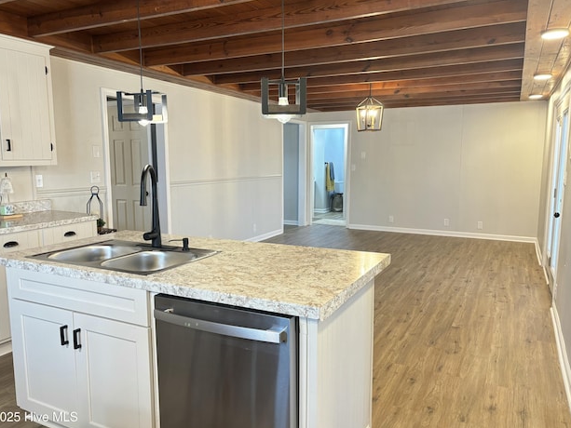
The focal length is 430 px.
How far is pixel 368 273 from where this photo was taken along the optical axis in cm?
186

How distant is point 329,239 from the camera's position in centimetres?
736

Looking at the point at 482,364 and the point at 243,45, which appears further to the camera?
the point at 243,45

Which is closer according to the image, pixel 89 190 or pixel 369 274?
pixel 369 274

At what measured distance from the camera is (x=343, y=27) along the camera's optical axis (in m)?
3.67

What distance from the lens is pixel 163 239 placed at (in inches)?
101

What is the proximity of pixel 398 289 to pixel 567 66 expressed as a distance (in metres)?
2.67

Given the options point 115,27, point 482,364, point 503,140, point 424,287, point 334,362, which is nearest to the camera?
point 334,362

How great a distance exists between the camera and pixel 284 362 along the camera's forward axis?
1.52m

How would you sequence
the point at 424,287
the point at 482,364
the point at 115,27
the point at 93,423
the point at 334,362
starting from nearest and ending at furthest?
the point at 334,362, the point at 93,423, the point at 482,364, the point at 115,27, the point at 424,287

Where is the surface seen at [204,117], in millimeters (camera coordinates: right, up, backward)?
(-1085, 1291, -5784)

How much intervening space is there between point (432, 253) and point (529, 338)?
3.00m

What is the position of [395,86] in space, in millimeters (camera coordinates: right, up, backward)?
(1548, 1805, -6120)

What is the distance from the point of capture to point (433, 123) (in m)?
7.67

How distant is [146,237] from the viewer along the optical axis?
223 centimetres

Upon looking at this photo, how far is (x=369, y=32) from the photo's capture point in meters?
3.52

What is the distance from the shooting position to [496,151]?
729cm

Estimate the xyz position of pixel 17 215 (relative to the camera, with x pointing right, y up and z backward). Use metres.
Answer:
(-2.17, -0.01, -3.47)

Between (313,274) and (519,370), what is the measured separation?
1.95 metres

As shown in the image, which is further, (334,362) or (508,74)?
(508,74)

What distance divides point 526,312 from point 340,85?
363 cm

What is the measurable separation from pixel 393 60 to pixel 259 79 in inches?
63.9

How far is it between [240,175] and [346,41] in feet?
10.9
